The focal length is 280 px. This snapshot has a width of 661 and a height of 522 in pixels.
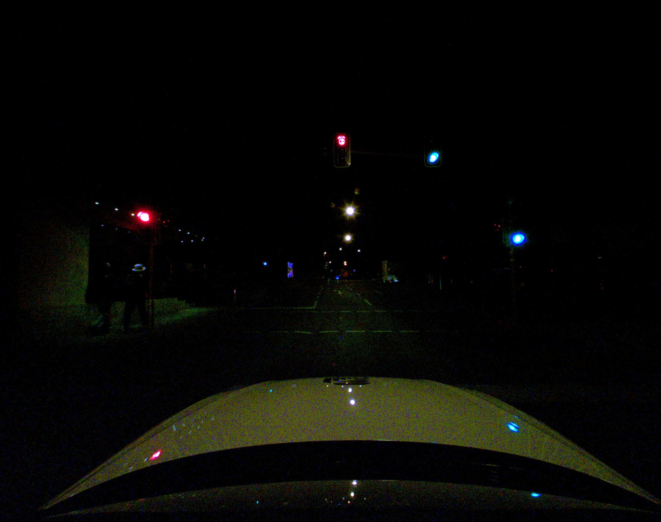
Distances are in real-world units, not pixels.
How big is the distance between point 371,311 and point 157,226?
25.2 ft

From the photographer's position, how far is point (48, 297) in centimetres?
663

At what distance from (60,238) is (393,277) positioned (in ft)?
91.4

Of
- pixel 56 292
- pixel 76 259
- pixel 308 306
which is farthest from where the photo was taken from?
pixel 308 306

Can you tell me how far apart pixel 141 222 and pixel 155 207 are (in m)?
0.77

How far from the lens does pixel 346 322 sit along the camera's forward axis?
867 cm

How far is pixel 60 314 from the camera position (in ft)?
22.6

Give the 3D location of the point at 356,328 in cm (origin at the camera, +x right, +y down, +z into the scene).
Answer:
(73, 187, 774)

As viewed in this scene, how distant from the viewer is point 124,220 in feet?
29.0

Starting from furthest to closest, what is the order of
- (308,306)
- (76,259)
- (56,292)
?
(308,306) → (76,259) → (56,292)

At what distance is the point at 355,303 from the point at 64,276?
1096 cm

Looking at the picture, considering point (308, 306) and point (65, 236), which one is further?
point (308, 306)

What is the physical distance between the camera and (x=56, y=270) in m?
6.85

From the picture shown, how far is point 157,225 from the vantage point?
7.94 metres

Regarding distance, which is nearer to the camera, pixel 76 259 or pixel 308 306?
pixel 76 259

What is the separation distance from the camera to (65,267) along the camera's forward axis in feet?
23.1

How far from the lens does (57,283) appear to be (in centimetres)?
683

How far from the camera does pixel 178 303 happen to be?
1184cm

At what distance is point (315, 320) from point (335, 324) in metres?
1.12

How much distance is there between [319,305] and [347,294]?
776 centimetres

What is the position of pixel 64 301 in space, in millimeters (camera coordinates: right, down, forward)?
(-6361, 983, 6971)

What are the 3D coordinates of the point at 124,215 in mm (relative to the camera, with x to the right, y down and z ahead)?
(-5729, -1233, 8126)
